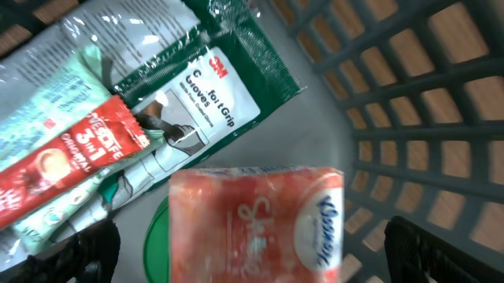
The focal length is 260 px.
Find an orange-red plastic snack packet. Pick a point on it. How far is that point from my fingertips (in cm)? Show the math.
Where the fingertips would meet: pixel (249, 232), depth ≈ 9.5 cm
Orange-red plastic snack packet: pixel (105, 137), depth ≈ 14.5 cm
Ahead = object depth - fingertip depth = 14.5 - 9.5 = 5.0 cm
Right of the fingertips ≈ -8.3 cm
Down from the fingertips ≈ -3.6 cm
Straight-line distance = √(ahead² + right² + down²) = √(5.0² + (-8.3)² + (-3.6)²) = 10.3 cm
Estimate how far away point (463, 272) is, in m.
0.06
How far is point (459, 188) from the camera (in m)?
0.13
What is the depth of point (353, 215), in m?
0.19
